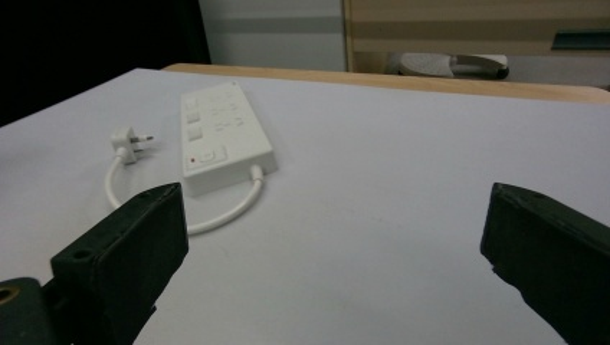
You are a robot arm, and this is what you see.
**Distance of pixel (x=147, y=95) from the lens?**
0.538 m

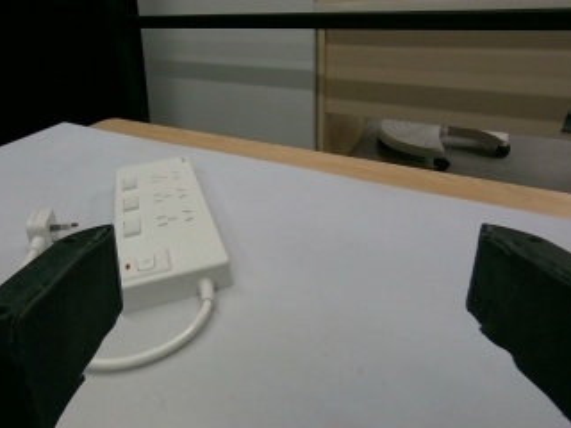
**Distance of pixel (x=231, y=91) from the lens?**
1.707 m

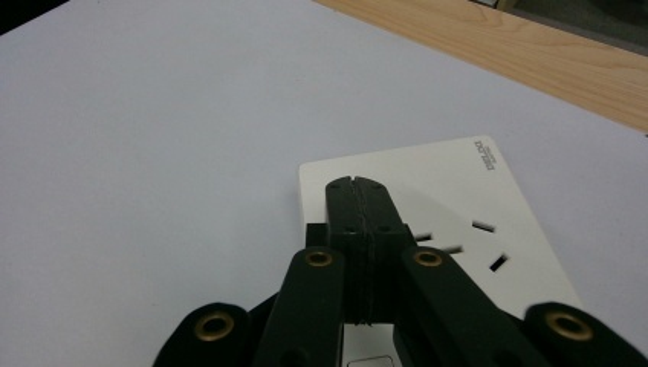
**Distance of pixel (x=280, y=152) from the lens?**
0.179 m

